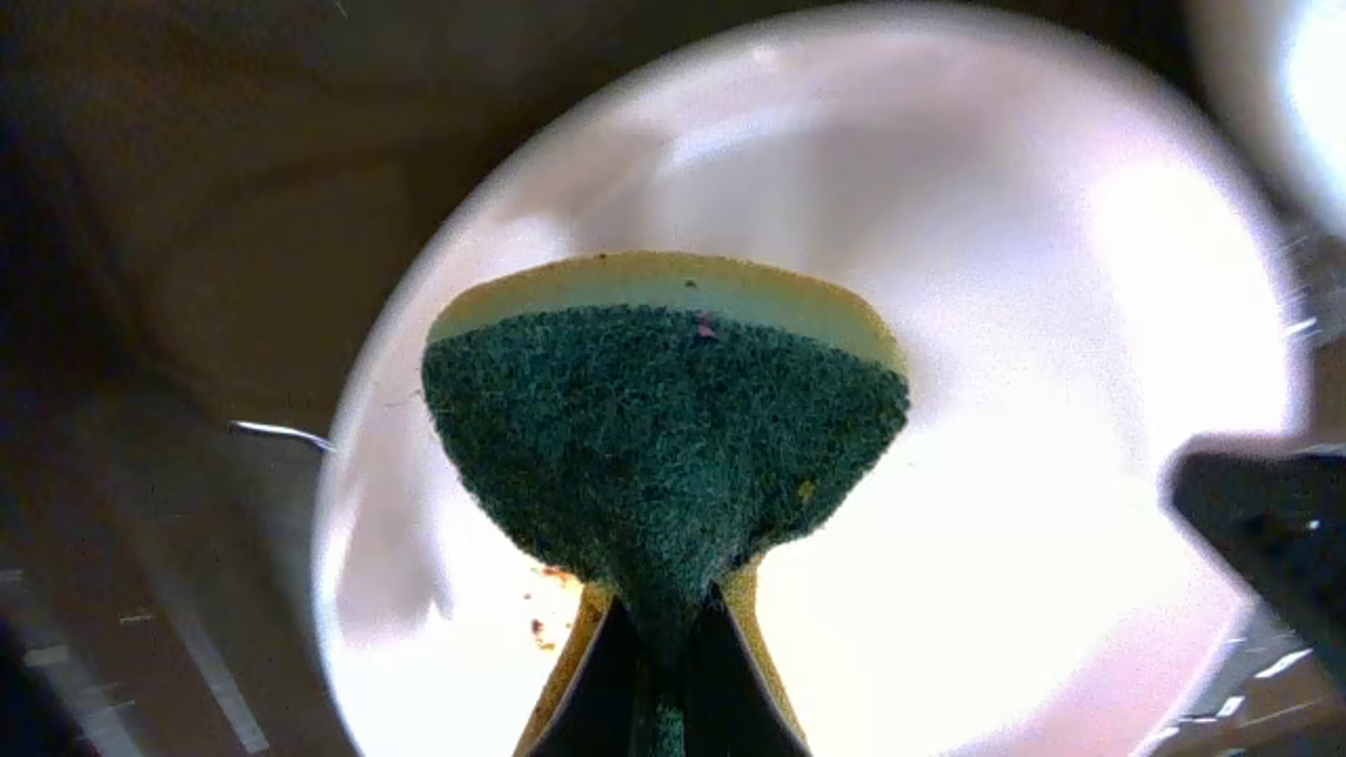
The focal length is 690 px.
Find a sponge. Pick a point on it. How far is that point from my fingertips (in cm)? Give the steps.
Where the fingertips would meet: at (668, 621), depth ≈ 9.5 cm
Sponge: at (665, 387), depth ≈ 7.9 cm
Forward = object depth - fingertip depth = 7.9 - 9.5 = -1.6 cm
Right of the fingertips ≈ 0.0 cm
Down from the fingertips ≈ -3.3 cm
Straight-line distance = √(forward² + right² + down²) = √((-1.6)² + 0.0² + (-3.3)²) = 3.7 cm
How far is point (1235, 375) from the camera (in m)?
0.156
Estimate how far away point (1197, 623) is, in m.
0.174
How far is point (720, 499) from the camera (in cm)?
8.2
